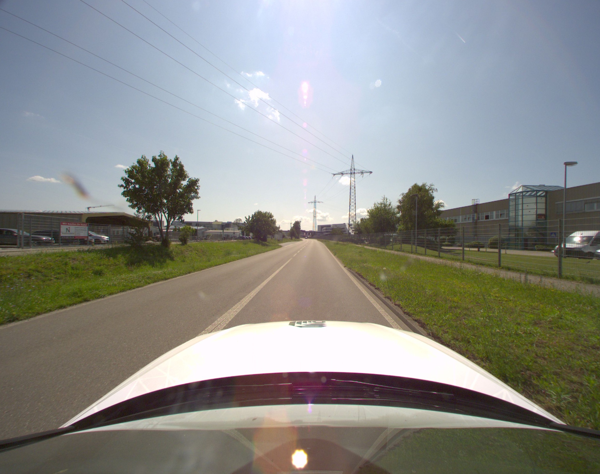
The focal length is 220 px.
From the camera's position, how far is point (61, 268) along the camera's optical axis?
819cm

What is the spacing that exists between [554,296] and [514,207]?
54.8m

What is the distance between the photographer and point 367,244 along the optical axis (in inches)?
1468

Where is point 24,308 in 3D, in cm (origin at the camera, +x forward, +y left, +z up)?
(448, 559, -143)

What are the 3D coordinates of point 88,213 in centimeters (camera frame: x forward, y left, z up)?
(3213, 3093, 310)

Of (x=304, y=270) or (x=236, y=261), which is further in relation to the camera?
(x=236, y=261)

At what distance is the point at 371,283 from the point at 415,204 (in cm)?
2544

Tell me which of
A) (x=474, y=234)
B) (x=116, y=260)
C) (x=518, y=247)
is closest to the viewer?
(x=518, y=247)

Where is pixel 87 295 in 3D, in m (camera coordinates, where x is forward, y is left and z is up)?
(5.69, 5.48, -1.50)

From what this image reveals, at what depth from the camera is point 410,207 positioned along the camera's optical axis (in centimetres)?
2909

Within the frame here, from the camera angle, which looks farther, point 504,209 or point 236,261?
point 504,209

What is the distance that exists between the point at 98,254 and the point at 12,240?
47.6ft

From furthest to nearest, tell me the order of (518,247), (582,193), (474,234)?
1. (582,193)
2. (474,234)
3. (518,247)

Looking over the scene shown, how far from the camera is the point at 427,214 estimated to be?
30.8m

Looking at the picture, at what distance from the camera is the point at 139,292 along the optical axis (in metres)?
6.47

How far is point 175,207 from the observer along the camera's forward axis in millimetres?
15398

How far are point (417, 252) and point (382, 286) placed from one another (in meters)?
14.5

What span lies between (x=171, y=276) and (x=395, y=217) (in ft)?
112

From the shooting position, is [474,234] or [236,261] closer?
[474,234]

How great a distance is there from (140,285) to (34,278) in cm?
337

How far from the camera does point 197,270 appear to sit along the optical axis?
10453mm

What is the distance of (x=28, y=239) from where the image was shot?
53.3ft

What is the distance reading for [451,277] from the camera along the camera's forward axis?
724 cm
